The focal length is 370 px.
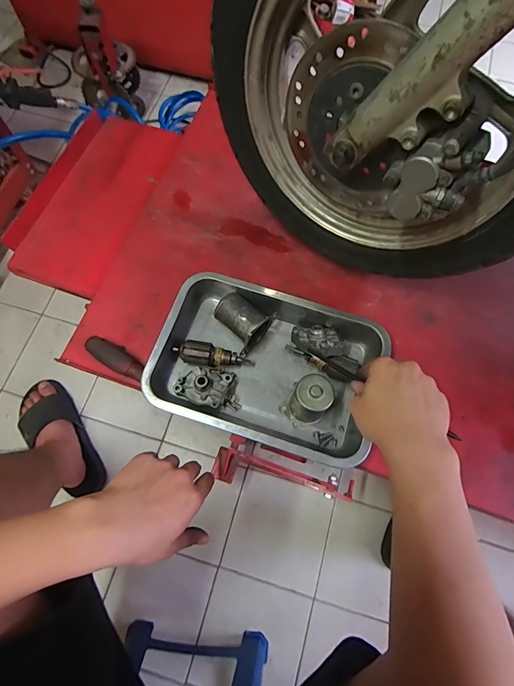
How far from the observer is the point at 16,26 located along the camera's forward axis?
4.099 feet

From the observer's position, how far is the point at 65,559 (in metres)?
0.290

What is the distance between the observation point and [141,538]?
12.72 inches

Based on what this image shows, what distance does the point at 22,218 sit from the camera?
24.32 inches

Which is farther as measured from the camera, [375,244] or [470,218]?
[375,244]

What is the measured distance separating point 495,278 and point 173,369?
1.749 feet

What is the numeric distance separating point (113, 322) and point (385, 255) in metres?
0.411

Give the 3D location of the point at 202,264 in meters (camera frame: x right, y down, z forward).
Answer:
(-0.091, -0.129, 0.603)

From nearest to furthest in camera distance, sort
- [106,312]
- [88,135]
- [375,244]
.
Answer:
[375,244], [106,312], [88,135]

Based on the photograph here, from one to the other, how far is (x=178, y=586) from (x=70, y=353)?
20.65 inches

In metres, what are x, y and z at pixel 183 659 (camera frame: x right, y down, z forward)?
(-0.139, 0.601, 0.698)

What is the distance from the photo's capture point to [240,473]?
0.803 metres

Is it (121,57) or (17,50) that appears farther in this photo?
(17,50)

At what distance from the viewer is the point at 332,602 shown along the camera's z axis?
0.718m

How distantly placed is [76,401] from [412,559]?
2.630ft

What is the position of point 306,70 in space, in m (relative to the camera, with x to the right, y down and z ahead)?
(0.051, -0.280, 0.377)

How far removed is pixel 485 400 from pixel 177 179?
0.617m

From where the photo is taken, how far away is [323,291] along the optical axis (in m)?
0.587

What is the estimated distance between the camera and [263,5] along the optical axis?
1.219 ft

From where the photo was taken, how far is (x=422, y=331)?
22.52 inches

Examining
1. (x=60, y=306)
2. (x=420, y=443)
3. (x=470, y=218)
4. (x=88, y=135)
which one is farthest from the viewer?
(x=60, y=306)

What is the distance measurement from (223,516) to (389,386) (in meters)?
0.569
